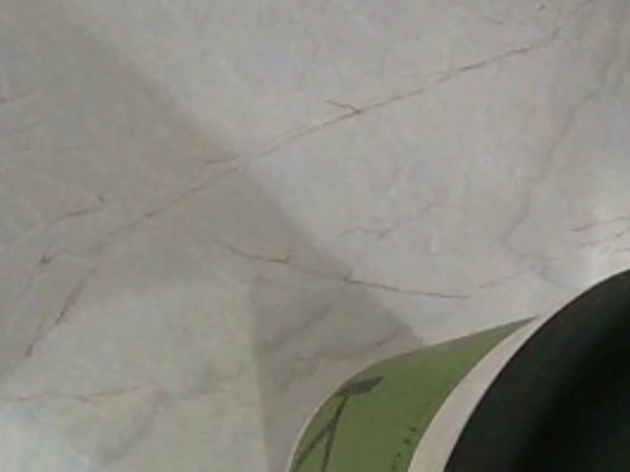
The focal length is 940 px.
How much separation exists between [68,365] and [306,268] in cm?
5.4

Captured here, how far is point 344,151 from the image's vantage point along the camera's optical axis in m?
0.221

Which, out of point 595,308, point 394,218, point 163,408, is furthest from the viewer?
point 394,218

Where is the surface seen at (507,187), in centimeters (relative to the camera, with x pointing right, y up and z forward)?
(4.8, 1.2, 23.3)

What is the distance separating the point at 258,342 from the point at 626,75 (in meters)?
0.123

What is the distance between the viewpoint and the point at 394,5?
0.230m

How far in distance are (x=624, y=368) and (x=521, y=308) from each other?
0.125 meters

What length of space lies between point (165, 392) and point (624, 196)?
128mm

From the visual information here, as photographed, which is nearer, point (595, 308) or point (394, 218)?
point (595, 308)

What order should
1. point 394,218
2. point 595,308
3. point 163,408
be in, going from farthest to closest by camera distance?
point 394,218, point 163,408, point 595,308

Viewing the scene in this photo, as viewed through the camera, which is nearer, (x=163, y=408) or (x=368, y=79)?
(x=163, y=408)

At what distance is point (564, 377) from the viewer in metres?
0.106

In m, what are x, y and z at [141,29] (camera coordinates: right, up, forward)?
(-0.036, 0.044, 0.212)

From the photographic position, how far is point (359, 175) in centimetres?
22.2

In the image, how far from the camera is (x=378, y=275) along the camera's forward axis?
0.721 ft

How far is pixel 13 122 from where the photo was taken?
0.202 meters

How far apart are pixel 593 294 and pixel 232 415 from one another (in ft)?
0.361

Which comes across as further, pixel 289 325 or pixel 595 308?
pixel 289 325

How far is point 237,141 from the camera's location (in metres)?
0.214

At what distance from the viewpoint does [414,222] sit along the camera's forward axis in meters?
0.224

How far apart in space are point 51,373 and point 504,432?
11.8cm

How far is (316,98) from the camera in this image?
221mm

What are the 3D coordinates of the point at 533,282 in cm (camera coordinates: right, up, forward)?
(5.5, -1.2, 23.1)
